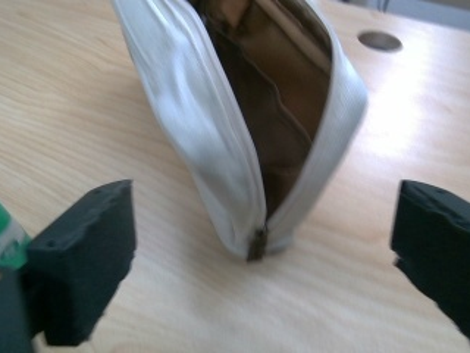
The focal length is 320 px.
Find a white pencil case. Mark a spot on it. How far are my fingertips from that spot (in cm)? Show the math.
Where the fingertips would meet: pixel (262, 200), depth: about 11.2 cm
White pencil case: pixel (254, 84), depth: about 19.3 cm
Forward = object depth - fingertip depth = 19.3 - 11.2 = 8.1 cm
Right of the fingertips: about 0.2 cm
Down from the fingertips: about -6.4 cm
Total distance = sqrt(forward^2 + right^2 + down^2) = sqrt(8.1^2 + 0.2^2 + (-6.4)^2) = 10.3 cm
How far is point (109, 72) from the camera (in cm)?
29.7
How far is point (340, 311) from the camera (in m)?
0.167
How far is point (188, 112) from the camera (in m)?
0.116
